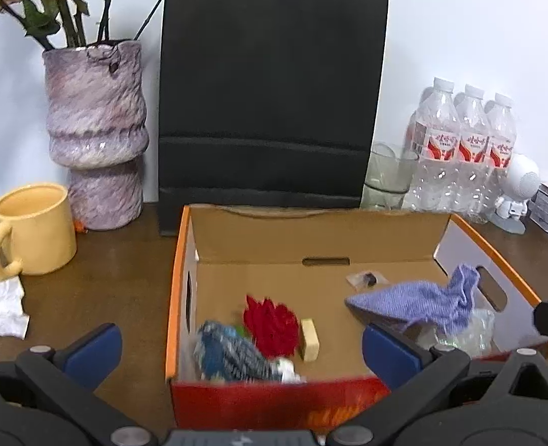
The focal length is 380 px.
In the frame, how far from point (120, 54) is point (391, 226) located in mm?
372

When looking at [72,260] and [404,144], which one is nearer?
[72,260]

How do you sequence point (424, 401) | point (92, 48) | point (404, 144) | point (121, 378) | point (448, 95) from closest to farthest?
1. point (424, 401)
2. point (121, 378)
3. point (92, 48)
4. point (448, 95)
5. point (404, 144)

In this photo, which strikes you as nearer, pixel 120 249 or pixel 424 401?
pixel 424 401

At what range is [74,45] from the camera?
0.347 m

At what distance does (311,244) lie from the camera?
1.437 ft

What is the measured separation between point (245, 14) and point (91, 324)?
36.4 cm

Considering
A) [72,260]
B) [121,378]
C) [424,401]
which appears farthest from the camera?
[72,260]

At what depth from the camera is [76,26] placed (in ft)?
1.098

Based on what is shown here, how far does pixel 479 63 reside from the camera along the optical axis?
0.524 m

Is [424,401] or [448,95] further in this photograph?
[448,95]

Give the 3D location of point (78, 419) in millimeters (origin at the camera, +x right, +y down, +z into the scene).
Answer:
(-37, 38, 58)

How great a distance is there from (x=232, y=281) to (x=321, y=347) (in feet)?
0.411

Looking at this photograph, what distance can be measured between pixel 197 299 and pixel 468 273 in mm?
258

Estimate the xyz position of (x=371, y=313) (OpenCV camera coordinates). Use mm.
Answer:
(103, 93, 378)

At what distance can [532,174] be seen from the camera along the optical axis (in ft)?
1.810

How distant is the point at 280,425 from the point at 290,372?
45mm

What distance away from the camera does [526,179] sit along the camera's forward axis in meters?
0.555

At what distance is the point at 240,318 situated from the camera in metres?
0.356

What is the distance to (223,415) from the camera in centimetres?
21.8

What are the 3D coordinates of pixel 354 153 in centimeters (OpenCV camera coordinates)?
(9.8, -8.4, 45.1)

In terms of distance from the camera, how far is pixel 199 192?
460 millimetres

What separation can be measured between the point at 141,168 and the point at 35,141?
0.623 feet
